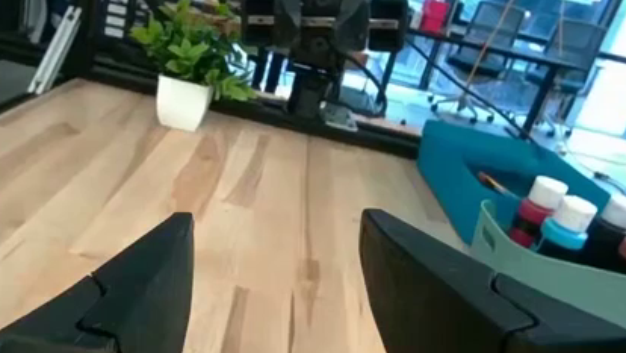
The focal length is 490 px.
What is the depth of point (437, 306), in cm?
7.3
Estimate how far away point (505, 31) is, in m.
4.477
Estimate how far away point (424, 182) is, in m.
0.679
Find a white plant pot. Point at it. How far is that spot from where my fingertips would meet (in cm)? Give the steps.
Where the fingertips would meet: at (289, 240), depth ≈ 10.9 cm
White plant pot: at (185, 97), depth ≈ 64.0 cm
Ahead = object depth - fingertip depth = 64.0 - 10.9 = 53.1 cm
Right of the fingertips ≈ -8.3 cm
Down from the fingertips ≈ -9.4 cm
Distance = √(ahead² + right² + down²) = √(53.1² + (-8.3)² + (-9.4)²) = 54.6 cm
